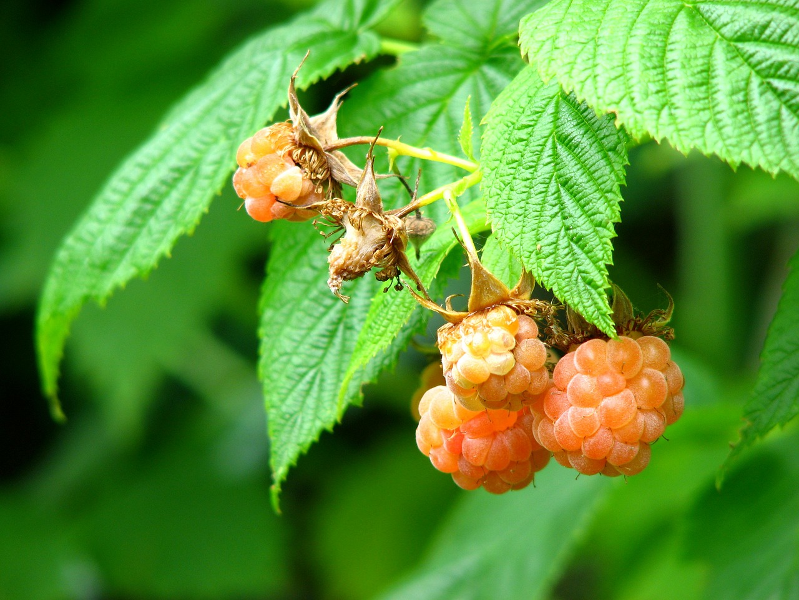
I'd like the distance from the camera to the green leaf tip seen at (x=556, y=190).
15.0 cm
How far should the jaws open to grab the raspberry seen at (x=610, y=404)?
1.8 cm
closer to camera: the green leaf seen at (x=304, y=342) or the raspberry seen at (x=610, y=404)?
The raspberry
